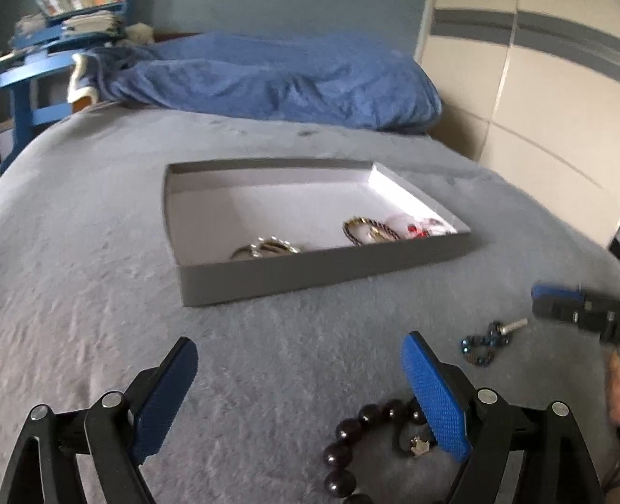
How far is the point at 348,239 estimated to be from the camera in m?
0.286

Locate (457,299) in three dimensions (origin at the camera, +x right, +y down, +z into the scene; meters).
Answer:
(0.135, 0.042, 0.238)

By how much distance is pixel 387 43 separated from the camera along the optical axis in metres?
1.596

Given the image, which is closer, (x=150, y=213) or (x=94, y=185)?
(x=150, y=213)

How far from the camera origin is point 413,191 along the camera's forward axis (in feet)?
1.184

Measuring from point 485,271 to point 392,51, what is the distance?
120.4cm

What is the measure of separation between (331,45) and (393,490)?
4.576 ft

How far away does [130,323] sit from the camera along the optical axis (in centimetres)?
15.6

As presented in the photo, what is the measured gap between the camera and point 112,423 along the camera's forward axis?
0.052 m

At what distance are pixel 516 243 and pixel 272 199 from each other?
38.3cm

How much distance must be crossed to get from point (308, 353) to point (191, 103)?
3.020 feet

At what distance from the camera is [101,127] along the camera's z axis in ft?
1.684

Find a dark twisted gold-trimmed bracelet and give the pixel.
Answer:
(369, 231)

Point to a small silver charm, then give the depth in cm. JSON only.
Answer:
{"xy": [420, 446], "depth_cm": 12.0}

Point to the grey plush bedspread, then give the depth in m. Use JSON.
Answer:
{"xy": [65, 280], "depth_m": 0.166}

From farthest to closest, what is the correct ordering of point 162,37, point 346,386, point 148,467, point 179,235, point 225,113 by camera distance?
point 162,37 > point 225,113 > point 179,235 > point 346,386 > point 148,467

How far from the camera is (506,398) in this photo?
0.498ft

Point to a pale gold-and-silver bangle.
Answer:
(267, 248)

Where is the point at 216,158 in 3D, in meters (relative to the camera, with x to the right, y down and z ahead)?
(-0.148, -0.150, 0.430)

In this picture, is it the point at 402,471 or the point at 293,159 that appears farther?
the point at 293,159

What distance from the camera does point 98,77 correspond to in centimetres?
62.1
